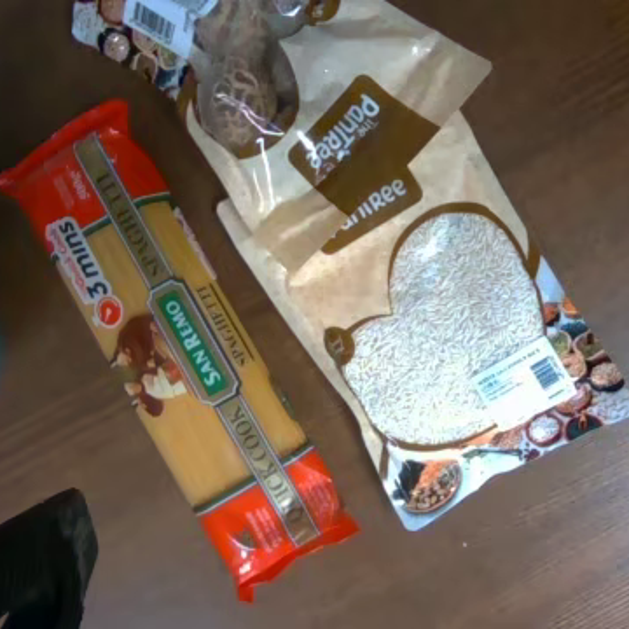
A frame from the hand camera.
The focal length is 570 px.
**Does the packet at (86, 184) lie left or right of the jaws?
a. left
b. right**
a

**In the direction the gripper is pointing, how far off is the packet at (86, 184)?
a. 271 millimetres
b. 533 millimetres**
a

